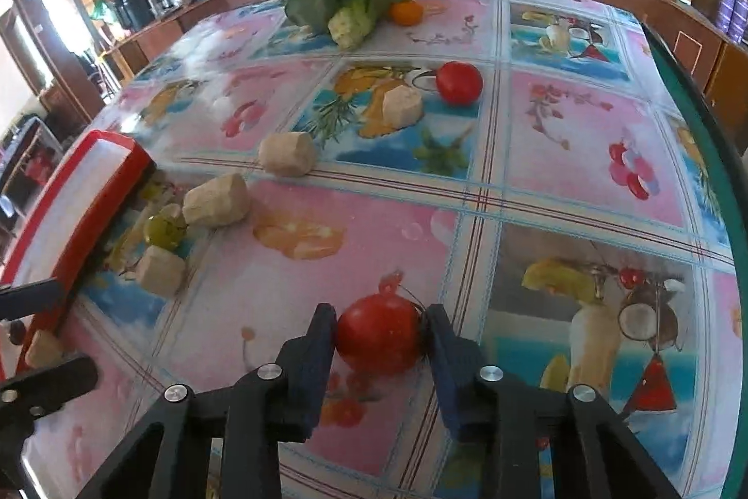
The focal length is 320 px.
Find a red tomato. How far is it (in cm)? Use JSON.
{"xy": [378, 335], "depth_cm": 10.3}
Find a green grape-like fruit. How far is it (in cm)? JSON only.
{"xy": [163, 230], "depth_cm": 15.7}
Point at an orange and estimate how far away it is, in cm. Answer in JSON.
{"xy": [408, 12], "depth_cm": 26.5}
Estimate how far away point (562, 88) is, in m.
0.20
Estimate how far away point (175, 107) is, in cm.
28.3
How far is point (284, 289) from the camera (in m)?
0.14
